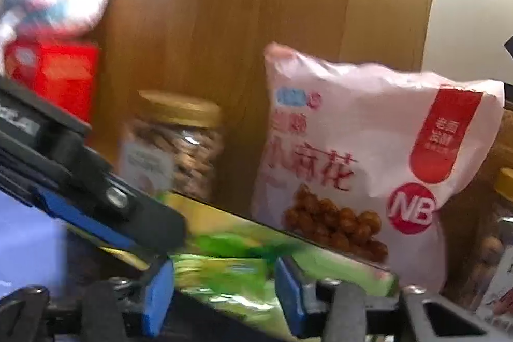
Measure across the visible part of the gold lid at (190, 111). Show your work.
Physical size ≈ 8.8 cm
Edge pixels: (138, 103), (221, 117)
Size in the image = sqrt((221 - 138)^2 + (117 - 103)^2) = 84 px
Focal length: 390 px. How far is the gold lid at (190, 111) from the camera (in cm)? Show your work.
Distance from the camera = focal length * physical size / size in the image = 390 * 8.8 / 84 = 40.9 cm
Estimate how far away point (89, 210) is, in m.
0.136
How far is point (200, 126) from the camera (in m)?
0.385
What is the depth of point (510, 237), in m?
0.243
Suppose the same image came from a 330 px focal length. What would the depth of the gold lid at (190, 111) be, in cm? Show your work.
Distance from the camera = focal length * physical size / size in the image = 330 * 8.8 / 84 = 34.6 cm
